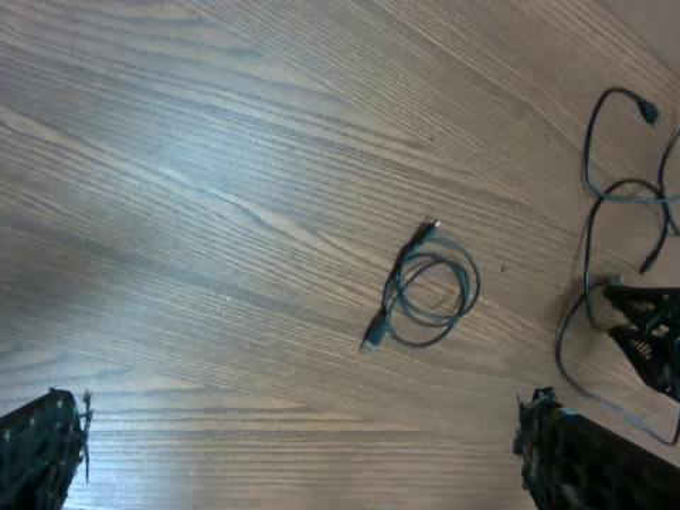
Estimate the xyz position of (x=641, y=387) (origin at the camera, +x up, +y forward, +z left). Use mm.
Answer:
(-199, 718, -451)

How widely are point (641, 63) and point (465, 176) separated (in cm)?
31.6

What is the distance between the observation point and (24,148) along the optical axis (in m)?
0.307

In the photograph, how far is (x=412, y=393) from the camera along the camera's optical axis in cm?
50.9

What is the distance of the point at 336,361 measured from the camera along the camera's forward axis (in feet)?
1.498

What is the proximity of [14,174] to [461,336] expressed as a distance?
0.453 meters

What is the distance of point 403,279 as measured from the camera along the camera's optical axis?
48.1 cm

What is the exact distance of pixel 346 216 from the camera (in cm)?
43.8

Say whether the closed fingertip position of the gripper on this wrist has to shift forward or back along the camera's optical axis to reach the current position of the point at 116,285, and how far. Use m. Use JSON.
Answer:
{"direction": "forward", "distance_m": 0.255}

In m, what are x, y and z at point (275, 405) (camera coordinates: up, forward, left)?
(-0.143, 0.432, 0.061)

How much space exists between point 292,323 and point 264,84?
0.213 metres

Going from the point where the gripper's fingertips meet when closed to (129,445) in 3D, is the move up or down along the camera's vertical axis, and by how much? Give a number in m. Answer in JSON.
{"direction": "down", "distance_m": 0.126}

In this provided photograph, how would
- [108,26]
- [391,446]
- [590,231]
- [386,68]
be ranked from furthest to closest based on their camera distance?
[590,231]
[391,446]
[386,68]
[108,26]

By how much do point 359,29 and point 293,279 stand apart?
23.5cm

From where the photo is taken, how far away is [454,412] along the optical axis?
54.3 centimetres

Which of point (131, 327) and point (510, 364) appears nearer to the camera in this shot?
point (131, 327)

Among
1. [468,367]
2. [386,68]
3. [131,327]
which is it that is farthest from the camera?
[468,367]

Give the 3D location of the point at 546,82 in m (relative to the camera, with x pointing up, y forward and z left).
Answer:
(0.195, 0.536, -0.232)

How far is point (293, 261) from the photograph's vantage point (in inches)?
16.50

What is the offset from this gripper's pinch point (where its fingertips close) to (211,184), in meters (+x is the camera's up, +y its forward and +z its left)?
(0.092, 0.279, 0.098)

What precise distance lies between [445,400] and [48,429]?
50.3cm

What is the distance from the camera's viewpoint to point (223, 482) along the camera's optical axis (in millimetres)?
418

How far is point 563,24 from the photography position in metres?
0.536

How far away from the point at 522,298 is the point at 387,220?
8.66 inches

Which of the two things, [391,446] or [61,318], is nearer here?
[61,318]

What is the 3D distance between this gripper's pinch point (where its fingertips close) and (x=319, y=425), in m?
0.389

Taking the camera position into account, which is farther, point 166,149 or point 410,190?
point 410,190
